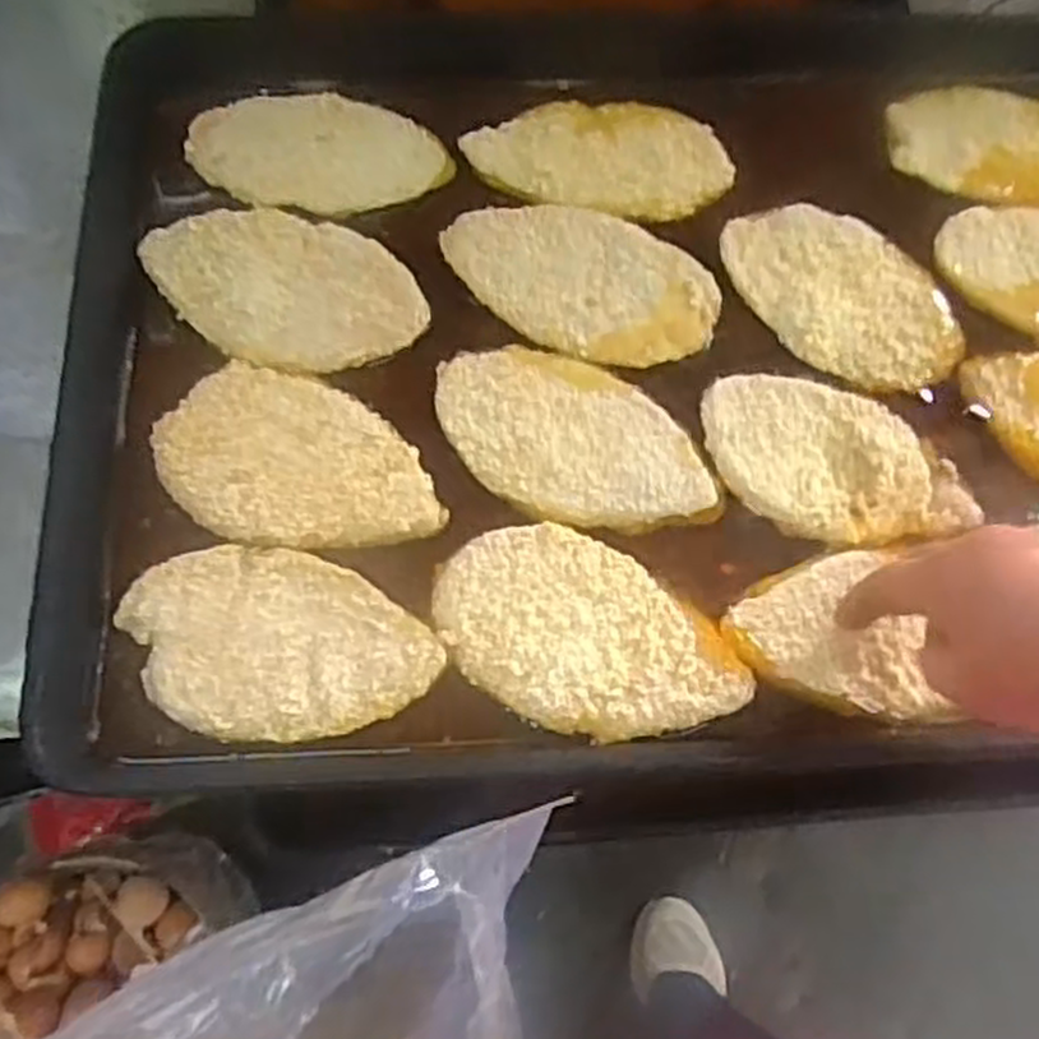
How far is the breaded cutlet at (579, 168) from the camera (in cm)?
55.8
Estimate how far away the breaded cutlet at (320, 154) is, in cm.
55.3
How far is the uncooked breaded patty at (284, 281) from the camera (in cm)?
51.9
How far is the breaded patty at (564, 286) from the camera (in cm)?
52.7
